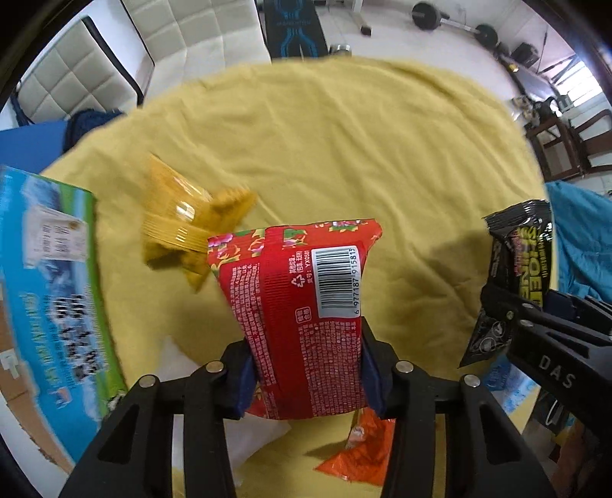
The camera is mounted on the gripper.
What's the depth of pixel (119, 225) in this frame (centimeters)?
The distance from the camera to pixel (119, 225) is 15.5 cm.
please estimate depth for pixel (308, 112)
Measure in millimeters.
Pixel (308, 112) lies at roughly 162 mm from the camera.
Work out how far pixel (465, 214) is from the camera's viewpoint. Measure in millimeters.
From the viewpoint of this photo, pixel (465, 214) is 161 mm away.
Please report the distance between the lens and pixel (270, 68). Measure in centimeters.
Pixel (270, 68) is at a depth of 16.4 cm.
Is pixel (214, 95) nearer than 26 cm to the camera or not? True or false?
true
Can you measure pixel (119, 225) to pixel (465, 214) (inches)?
The segment joining pixel (119, 225) and pixel (465, 214) has a length of 11.6 in.
